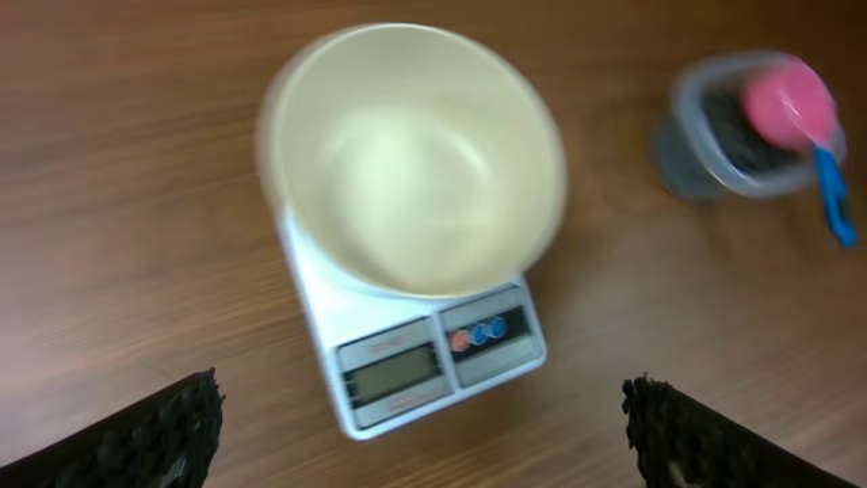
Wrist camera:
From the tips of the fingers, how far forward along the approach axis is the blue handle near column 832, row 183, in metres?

0.272 m

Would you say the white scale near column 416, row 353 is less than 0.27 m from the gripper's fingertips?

Yes

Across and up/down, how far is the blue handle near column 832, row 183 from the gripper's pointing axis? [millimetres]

Right by 326 mm, down by 39 mm

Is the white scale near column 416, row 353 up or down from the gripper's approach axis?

Down

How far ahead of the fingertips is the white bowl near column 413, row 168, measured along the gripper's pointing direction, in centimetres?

22.6 cm

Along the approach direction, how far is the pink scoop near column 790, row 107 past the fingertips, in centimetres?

31.2 cm

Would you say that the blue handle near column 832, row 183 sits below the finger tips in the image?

No

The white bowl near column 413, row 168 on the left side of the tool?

Yes

